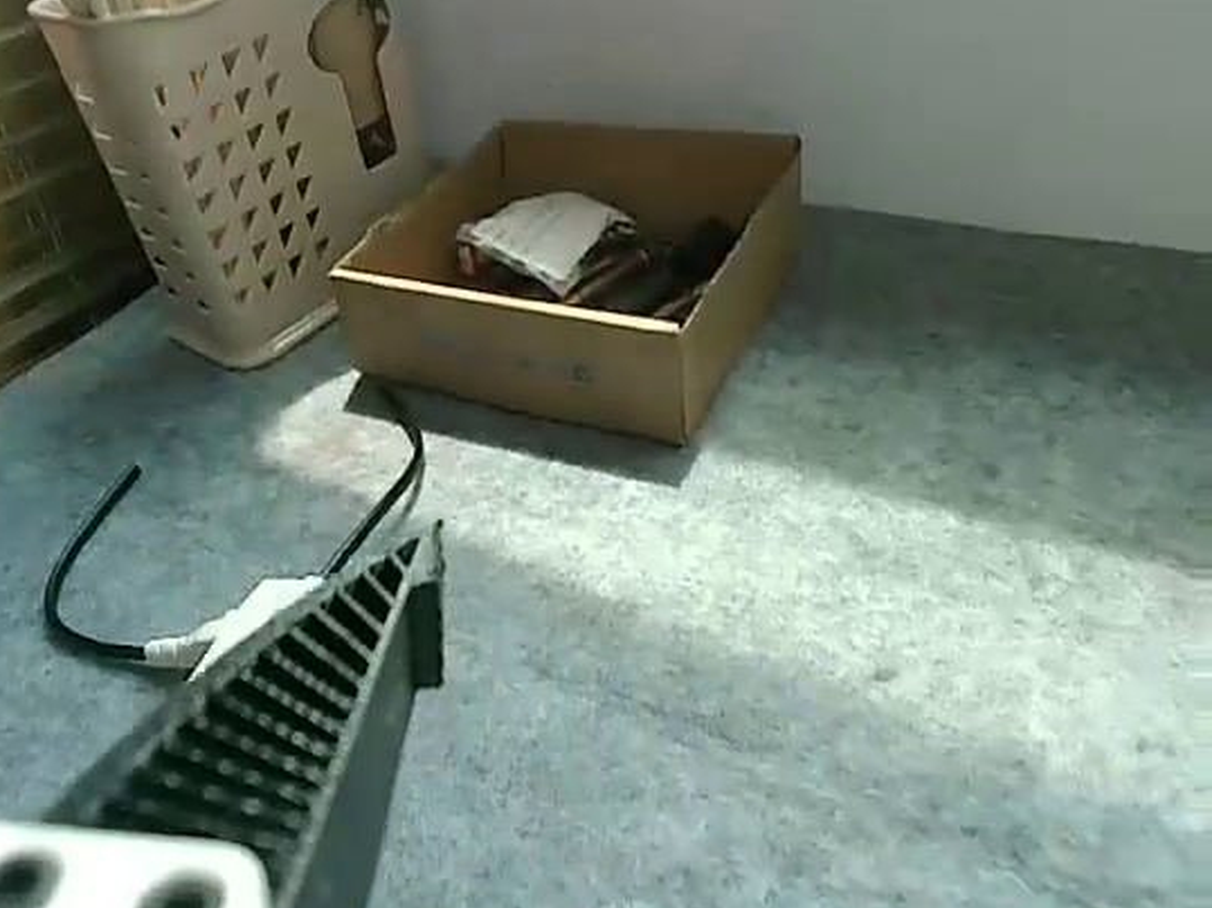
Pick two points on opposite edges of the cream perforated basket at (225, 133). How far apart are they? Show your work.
True span ≈ 14.0 cm
Edge pixels: (118, 190), (412, 112)
Span in the image = √((412 − 118)² + (190 − 112)²) = 304 px
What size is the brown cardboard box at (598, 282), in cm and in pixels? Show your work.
True span ≈ 18.1 cm
Edge pixels: (336, 268), (776, 292)
Span in the image = √((776 − 336)² + (292 − 268)²) = 441 px
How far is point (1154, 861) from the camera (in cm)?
22.7
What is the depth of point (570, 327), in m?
0.355
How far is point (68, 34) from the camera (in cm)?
37.2
